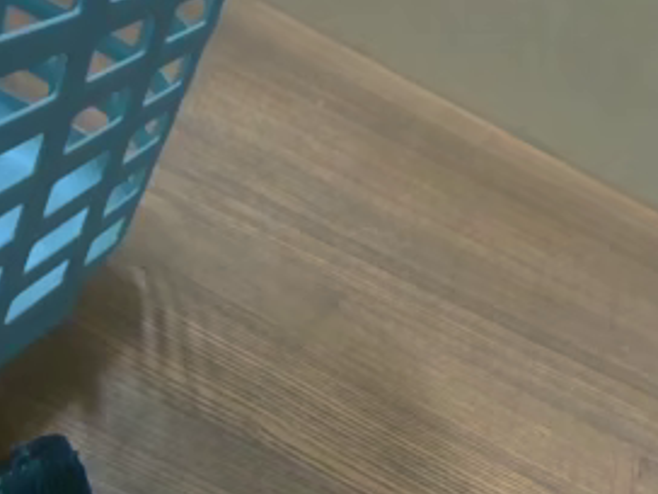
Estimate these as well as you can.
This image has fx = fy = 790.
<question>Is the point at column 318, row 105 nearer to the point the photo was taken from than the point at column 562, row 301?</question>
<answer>no</answer>
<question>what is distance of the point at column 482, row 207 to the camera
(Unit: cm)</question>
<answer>The z-distance from the camera to the point at column 482, row 207 is 50.2 cm.</answer>
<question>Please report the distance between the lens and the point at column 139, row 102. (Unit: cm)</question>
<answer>The point at column 139, row 102 is at a depth of 24.7 cm.</answer>
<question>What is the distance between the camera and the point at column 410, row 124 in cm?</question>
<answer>Looking through the camera, the point at column 410, row 124 is about 55.8 cm away.</answer>
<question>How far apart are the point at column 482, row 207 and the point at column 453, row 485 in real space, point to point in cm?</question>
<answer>In the real scene, the point at column 482, row 207 and the point at column 453, row 485 are separated by 22.2 cm, point to point.</answer>
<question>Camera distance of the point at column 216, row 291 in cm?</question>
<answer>From the lens, the point at column 216, row 291 is about 36.8 cm away.</answer>
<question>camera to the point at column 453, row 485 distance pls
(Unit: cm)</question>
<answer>The distance from the camera to the point at column 453, row 485 is 32.2 cm.</answer>
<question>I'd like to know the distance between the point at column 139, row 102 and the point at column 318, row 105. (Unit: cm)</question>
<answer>The distance separating the point at column 139, row 102 and the point at column 318, row 105 is roughly 29.4 cm.</answer>
